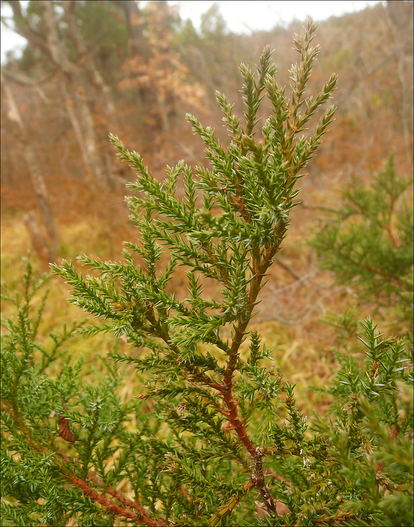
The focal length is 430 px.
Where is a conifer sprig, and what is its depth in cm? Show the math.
Location: (212, 245)
Endpoints: (163, 393), (310, 20)
Size in the image = sqrt((310 - 163)^2 + (393 - 20)^2) = 401 px
Actual size ≈ 17.0 cm
Depth = focal length * actual size / size in the image = 430 * 17.0 / 401 = 18.2 cm
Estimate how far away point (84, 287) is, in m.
0.178
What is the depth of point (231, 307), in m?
0.171
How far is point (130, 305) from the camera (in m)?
0.184
